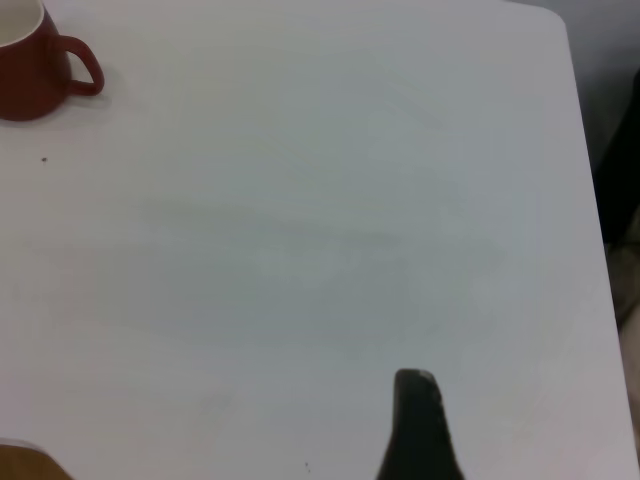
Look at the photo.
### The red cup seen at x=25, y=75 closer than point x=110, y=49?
Yes.

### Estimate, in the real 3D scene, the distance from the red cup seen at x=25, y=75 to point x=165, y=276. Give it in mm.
Approximately 187 mm.

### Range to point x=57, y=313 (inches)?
That's 17.6 in.

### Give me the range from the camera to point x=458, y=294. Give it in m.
Its depth is about 0.485 m.

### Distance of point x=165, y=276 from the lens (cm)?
I'd estimate 46.9 cm.

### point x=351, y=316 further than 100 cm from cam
No.

